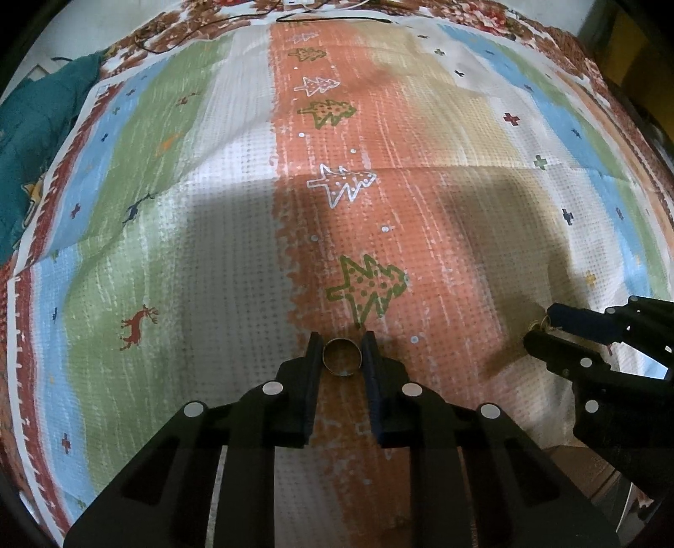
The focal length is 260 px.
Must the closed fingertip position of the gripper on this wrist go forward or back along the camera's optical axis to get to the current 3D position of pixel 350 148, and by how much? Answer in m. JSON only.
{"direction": "forward", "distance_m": 0.030}

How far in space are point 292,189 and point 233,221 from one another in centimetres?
4.1

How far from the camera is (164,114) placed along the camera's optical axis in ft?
0.60

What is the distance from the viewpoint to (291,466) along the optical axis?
0.10 m

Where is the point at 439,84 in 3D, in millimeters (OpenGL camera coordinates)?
(102, 203, -200)

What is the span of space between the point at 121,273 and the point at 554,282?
29.2cm

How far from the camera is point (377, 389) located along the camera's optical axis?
0.255 ft

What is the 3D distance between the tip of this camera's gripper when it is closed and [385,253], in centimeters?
5.4

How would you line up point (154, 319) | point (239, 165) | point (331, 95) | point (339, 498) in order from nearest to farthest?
point (339, 498) < point (154, 319) < point (239, 165) < point (331, 95)

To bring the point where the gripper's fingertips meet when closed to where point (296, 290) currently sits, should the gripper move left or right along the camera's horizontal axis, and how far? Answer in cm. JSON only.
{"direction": "left", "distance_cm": 2.3}

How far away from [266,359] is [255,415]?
57 mm

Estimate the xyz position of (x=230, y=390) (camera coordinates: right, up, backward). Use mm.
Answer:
(-55, -55, -111)

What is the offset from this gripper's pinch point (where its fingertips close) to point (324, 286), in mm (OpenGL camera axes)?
(-8, 31, -1)

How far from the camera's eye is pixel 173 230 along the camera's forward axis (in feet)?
0.45

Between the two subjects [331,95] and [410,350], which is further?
[331,95]

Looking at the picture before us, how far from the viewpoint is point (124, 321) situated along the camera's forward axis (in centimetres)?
11.8

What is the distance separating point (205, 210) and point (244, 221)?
30mm

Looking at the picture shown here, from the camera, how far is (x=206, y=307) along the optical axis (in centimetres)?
12.5

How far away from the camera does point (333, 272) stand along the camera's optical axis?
134mm

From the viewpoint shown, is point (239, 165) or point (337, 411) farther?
point (239, 165)

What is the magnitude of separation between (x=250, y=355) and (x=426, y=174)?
0.500 feet

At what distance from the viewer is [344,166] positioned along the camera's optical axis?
0.512 ft

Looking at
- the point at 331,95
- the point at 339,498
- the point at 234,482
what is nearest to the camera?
the point at 234,482

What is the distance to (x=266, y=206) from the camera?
0.14 m

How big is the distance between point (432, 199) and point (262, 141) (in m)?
0.12

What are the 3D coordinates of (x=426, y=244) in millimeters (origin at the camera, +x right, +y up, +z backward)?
(48, 19, -140)

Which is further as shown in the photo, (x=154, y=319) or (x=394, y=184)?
(x=394, y=184)
